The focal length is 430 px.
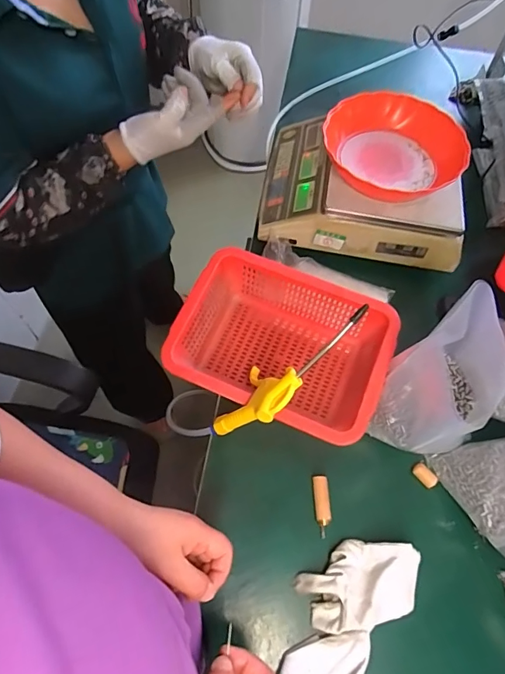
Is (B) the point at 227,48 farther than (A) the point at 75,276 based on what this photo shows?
No

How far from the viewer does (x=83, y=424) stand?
2.749 feet

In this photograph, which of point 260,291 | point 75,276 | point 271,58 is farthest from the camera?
point 271,58

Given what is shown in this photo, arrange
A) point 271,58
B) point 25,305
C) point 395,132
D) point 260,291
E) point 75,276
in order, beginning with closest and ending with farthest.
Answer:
1. point 260,291
2. point 395,132
3. point 75,276
4. point 25,305
5. point 271,58

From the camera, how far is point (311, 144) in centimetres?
74.6

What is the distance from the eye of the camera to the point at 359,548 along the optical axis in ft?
1.65

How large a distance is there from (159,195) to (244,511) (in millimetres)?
604

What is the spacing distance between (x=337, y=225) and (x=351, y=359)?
0.663 feet

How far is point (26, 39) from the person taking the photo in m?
0.44

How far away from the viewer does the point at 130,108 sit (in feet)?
1.82

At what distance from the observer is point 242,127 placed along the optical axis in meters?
1.70

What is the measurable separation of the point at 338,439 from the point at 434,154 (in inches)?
18.75

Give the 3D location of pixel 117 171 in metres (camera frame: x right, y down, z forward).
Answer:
(-0.164, -0.202, 0.529)

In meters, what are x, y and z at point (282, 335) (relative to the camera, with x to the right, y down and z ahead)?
(0.044, -0.002, 0.639)

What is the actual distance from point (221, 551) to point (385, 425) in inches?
9.55

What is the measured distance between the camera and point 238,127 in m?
1.68

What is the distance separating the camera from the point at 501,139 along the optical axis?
0.80 meters

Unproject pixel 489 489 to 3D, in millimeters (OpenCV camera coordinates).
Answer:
(271, 174, 496)

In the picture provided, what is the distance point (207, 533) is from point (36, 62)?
508 millimetres

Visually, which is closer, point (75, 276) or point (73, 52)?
point (73, 52)

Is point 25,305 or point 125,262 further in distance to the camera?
point 25,305

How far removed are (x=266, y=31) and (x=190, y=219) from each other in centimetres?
82.4

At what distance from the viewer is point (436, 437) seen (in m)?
0.48
